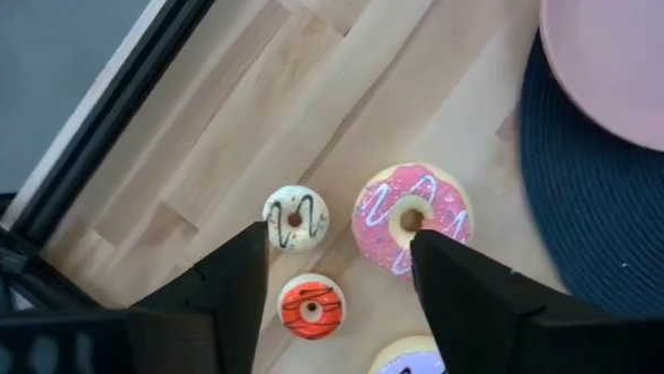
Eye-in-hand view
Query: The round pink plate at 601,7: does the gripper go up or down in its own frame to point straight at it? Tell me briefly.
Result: It's up in the gripper's frame.
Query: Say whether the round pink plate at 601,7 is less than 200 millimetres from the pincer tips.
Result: no
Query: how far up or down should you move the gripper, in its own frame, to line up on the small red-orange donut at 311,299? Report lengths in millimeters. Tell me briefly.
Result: Go 119 millimetres down.
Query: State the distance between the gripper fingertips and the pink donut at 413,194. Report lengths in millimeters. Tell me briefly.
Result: Close to 145 millimetres.
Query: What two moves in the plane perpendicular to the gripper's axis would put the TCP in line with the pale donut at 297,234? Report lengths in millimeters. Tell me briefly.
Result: Go 20 millimetres left and 72 millimetres down.
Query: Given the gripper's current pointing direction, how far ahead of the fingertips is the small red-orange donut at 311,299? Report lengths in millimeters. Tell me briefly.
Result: Roughly 120 millimetres.
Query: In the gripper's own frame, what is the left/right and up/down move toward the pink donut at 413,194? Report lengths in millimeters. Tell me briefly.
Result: The gripper should go 58 millimetres right and 38 millimetres down.
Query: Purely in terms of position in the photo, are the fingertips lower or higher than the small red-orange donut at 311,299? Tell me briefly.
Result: The fingertips are higher in the photo.
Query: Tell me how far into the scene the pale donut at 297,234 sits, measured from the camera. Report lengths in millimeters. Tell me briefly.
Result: Somewhere near 260 millimetres.
